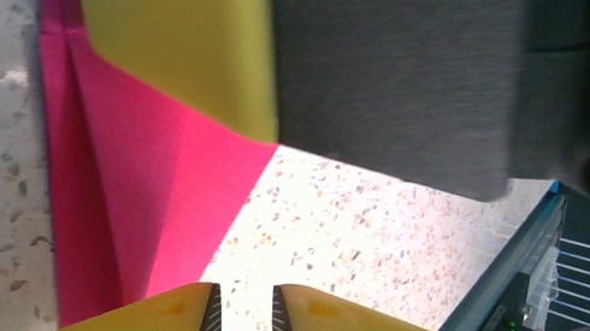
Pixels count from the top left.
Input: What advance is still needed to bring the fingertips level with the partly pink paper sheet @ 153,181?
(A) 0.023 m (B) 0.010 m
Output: (A)
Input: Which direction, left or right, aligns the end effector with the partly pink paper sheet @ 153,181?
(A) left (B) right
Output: (A)
